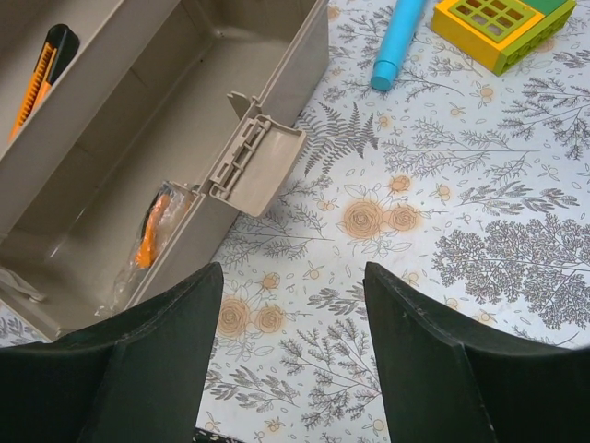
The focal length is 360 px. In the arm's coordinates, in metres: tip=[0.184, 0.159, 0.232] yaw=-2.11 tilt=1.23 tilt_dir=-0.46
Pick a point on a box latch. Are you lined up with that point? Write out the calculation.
Box latch: at (259, 161)
Going straight down, the gripper lands at: (343, 323)
Offset right in the image ≈ -0.060 m
Offset up in the image ≈ 0.131 m
Image right, in the arm's axes = (cos(yaw), sin(yaw)) = (cos(-2.11), sin(-2.11)) = (-0.513, -0.858)
Image up, in the arm's axes = (-sin(yaw), cos(yaw)) = (0.858, -0.513)
Move = offset right × image right + offset up × image up = -0.060 × (-0.513, -0.858) + 0.131 × (0.858, -0.513) = (0.143, -0.016) m
Target = tip + move = (0.184, 0.159) + (0.143, -0.016) = (0.327, 0.143) m
Length of the move = √(0.143² + (-0.016)²) = 0.144 m
Lined up (within 0.02 m)? 0.144 ≥ 0.02, so no
